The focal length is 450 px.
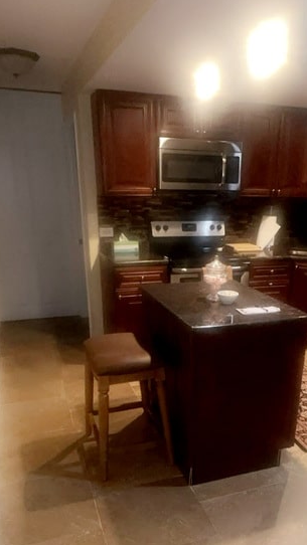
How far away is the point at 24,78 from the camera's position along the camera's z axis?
14.8ft

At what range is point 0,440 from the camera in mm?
2775

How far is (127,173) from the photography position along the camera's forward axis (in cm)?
410

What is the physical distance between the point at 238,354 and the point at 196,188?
2.32 metres

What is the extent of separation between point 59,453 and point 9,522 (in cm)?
60

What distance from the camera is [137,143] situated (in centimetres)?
408

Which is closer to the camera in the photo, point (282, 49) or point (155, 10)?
point (155, 10)

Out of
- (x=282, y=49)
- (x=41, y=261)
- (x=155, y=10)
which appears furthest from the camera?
(x=41, y=261)

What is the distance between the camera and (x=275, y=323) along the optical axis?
7.14ft

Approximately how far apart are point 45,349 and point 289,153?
9.86 ft

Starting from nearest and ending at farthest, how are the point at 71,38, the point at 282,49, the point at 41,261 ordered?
the point at 282,49
the point at 71,38
the point at 41,261

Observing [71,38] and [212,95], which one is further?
[212,95]

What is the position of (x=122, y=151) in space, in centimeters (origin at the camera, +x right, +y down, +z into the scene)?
(-23, -94, 406)

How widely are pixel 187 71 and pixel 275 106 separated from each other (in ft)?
4.69

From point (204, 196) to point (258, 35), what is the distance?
2.20 m

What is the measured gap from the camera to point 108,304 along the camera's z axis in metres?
4.09

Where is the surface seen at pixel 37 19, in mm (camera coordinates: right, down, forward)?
(-612, -1339, 2940)

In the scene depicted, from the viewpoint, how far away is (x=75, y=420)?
9.89 feet

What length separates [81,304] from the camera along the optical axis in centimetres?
549

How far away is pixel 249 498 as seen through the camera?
212 cm

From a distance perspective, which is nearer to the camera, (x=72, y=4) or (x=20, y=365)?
(x=72, y=4)

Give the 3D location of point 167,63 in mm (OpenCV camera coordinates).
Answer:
(111, -1224, 3093)

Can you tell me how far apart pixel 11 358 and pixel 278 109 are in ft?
11.0
